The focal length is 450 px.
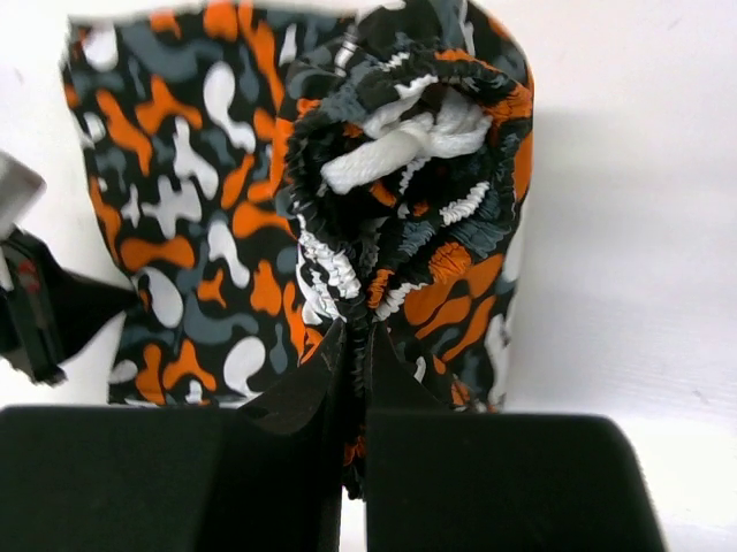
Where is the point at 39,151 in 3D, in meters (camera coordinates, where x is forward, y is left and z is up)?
(0.390, 0.297, 0.106)

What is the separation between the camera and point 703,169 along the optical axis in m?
0.298

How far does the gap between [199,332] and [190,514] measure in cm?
36.1

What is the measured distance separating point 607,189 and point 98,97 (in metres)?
0.397

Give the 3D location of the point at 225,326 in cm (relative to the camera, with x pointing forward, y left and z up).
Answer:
(35.9, 12.2, -4.2)

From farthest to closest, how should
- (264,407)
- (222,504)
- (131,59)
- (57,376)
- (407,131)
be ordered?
1. (131,59)
2. (57,376)
3. (407,131)
4. (264,407)
5. (222,504)

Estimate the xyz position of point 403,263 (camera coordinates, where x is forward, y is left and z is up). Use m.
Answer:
(0.139, -0.008, 0.003)

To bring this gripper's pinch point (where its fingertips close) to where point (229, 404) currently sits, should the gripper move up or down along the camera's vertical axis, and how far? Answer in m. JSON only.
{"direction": "down", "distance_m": 0.084}

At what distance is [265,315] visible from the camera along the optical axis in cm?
35.2

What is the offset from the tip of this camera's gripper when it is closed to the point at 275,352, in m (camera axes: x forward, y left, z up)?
(0.199, 0.073, -0.042)

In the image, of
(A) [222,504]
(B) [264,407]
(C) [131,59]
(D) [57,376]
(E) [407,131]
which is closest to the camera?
(A) [222,504]

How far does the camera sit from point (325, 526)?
0.241 ft

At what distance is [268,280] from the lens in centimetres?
35.0

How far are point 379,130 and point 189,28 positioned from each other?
295 millimetres

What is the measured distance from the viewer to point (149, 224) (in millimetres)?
369

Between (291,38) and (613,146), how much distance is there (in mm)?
239

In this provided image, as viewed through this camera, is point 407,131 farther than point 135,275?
No

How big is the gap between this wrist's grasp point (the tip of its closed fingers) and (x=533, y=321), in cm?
21.5

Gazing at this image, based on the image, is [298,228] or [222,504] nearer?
[222,504]

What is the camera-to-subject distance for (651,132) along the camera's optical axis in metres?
0.301

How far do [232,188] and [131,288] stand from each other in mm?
131

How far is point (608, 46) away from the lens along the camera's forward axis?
0.301m

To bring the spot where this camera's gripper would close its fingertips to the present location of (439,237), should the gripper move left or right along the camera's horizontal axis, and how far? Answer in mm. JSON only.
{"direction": "right", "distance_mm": 25}

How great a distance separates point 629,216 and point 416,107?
24.7cm

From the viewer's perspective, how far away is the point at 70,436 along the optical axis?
0.108ft

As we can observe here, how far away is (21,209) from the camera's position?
250 mm
